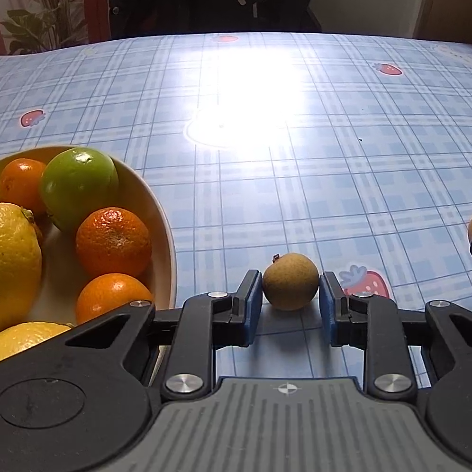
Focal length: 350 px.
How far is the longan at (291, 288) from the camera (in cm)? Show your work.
Actual size ≈ 2.6 cm
Opposite edges: (291, 252), (291, 311)
Size in pixels = 311 − 252 = 59 px
Distance = focal length × actual size ÷ size in pixels = 350 × 2.6 ÷ 59 = 15.4 cm
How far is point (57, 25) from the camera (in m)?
0.696
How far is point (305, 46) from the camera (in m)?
0.357
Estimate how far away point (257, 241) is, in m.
0.190
